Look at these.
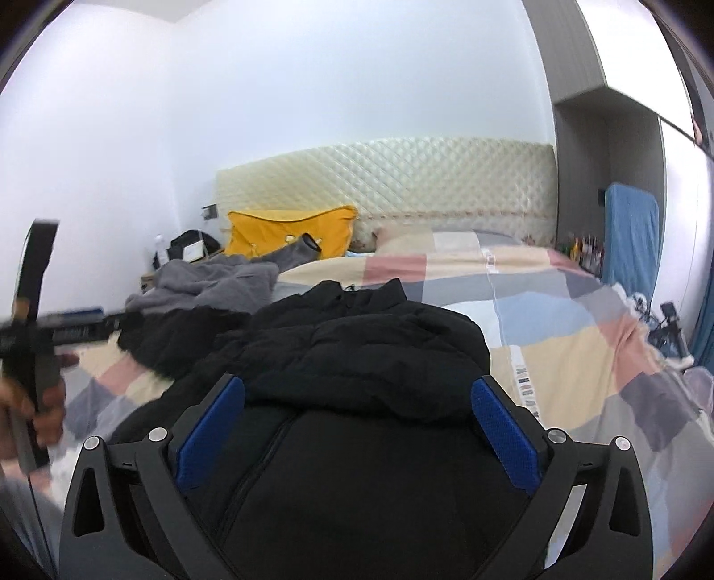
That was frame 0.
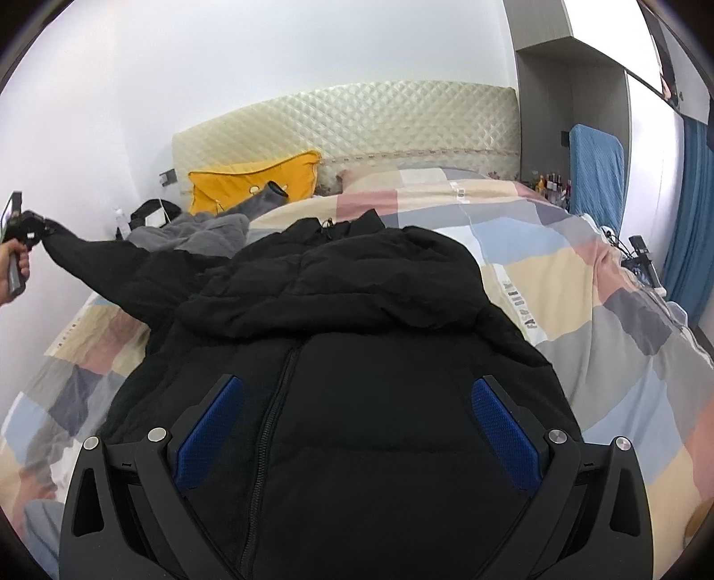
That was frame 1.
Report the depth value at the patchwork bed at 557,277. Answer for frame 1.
I'd estimate 43.2 cm.
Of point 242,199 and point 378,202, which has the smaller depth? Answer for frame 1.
Point 378,202 is the nearer one.
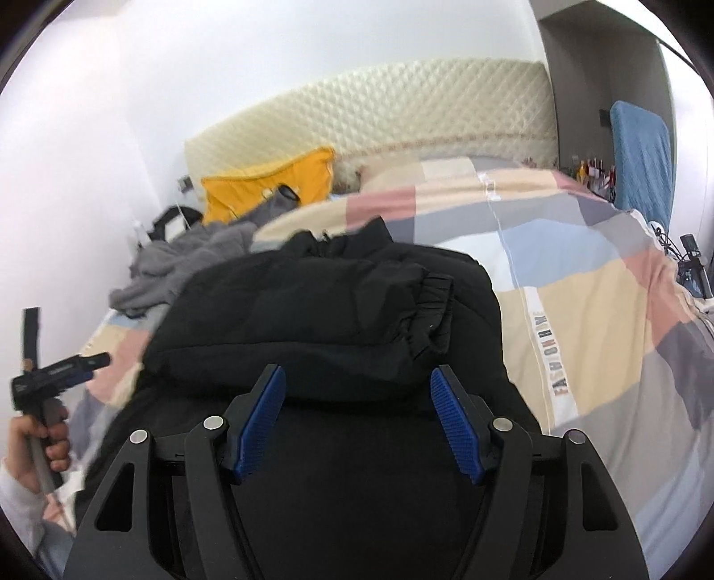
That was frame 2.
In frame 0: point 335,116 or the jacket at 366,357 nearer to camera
Pretty sure it's the jacket at 366,357.
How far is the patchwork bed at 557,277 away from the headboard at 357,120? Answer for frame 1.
Estimated: 99.7 cm.
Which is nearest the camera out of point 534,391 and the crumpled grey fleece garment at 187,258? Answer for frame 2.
Closer: point 534,391
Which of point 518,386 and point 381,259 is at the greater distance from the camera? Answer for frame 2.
Point 381,259 is further.
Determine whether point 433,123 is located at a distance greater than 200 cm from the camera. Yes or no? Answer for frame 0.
no
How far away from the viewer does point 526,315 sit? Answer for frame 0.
It's 52.0 cm away.
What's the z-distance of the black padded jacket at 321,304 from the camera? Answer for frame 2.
I'd say 25.1 cm.
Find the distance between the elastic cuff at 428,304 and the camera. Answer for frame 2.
Roughly 24.2 cm.
